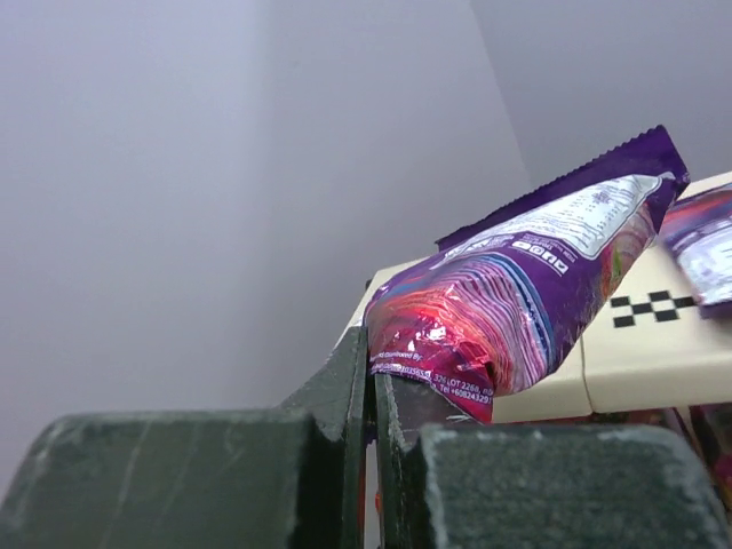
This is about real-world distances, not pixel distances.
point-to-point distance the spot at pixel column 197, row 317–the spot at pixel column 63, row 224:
17.8 cm
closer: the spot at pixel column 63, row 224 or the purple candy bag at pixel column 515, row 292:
the purple candy bag at pixel column 515, row 292
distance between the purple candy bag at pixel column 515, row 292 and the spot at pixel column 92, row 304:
53.7 cm
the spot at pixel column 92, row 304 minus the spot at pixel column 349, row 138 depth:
-9.3 cm
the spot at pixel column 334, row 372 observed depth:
10.0 cm
